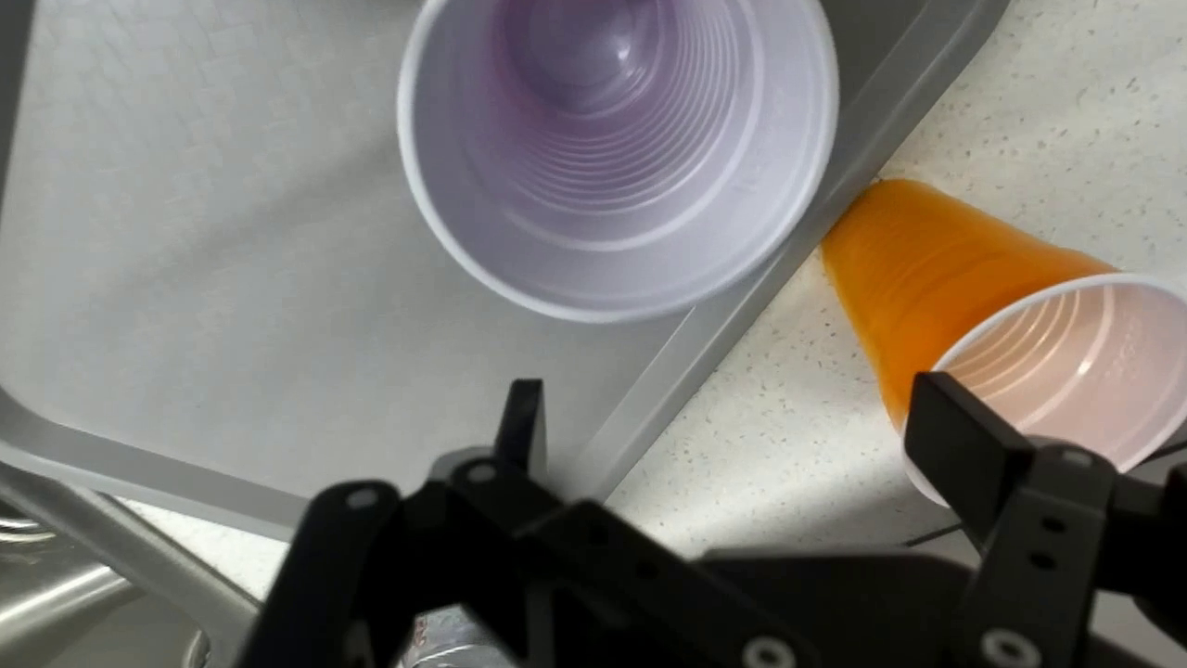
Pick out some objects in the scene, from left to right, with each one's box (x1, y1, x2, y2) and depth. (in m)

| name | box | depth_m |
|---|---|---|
| gray plastic tray | [0, 0, 1007, 537] | 0.288 |
| stainless steel sink | [0, 464, 258, 668] | 0.561 |
| purple plastic cup | [397, 0, 838, 322] | 0.225 |
| orange plastic cup | [822, 180, 1187, 470] | 0.248 |

